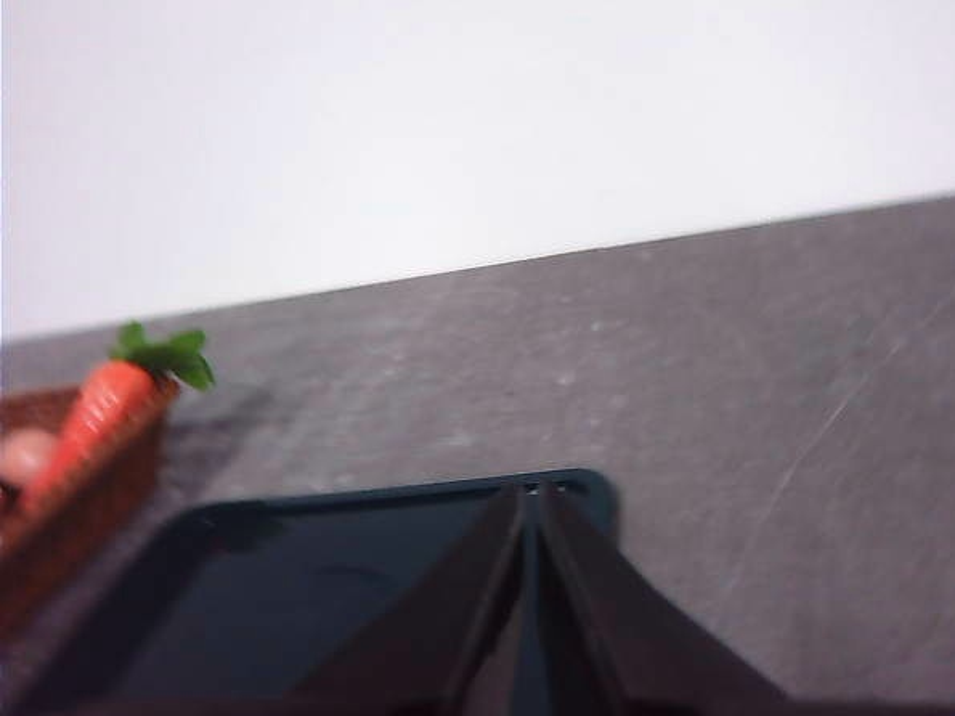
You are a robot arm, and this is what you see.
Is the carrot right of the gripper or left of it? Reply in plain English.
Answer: Looks like left.
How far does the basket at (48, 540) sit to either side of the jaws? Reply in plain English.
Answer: 252 millimeters left, more or less.
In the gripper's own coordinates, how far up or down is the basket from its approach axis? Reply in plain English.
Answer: That's 170 millimeters down, gripper frame.
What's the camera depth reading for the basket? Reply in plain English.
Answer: Somewhere near 382 millimeters.
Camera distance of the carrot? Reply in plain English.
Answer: 458 millimeters or so.
